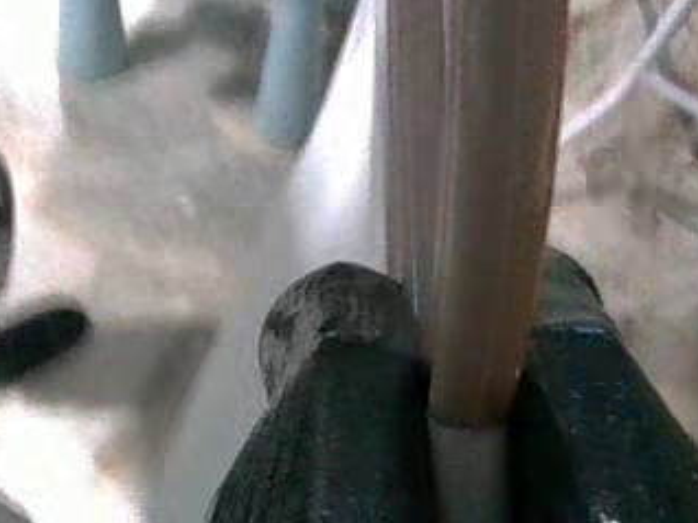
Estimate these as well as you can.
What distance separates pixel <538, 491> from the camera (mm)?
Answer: 63 mm
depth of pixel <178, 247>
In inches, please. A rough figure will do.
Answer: 39 in
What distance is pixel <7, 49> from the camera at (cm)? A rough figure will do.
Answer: 108 cm
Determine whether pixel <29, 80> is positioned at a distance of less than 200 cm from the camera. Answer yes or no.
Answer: Yes
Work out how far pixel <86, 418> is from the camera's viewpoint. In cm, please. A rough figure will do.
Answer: 90 cm
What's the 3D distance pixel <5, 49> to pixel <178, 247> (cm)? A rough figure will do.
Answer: 34 cm
